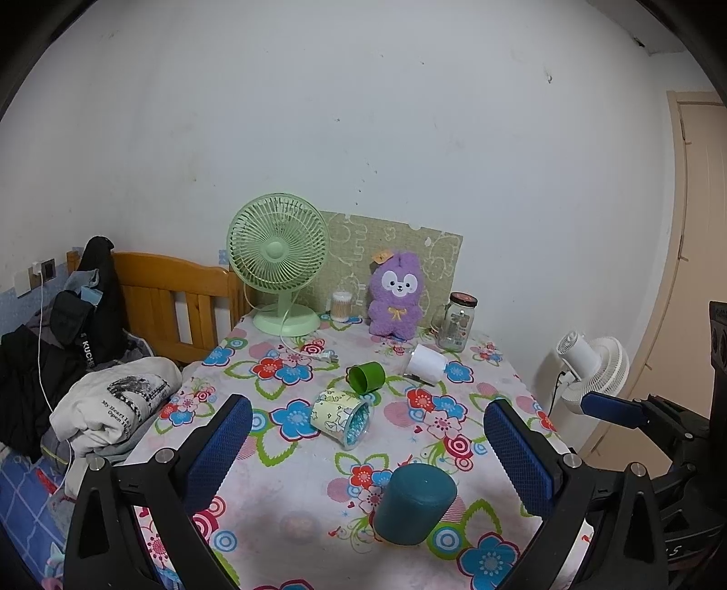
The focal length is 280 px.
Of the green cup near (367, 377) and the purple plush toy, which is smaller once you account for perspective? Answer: the green cup
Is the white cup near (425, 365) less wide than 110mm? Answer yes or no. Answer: yes
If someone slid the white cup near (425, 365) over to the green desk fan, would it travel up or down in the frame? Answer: up
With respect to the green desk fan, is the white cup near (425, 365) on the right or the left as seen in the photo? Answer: right
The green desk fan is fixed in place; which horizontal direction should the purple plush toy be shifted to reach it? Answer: left
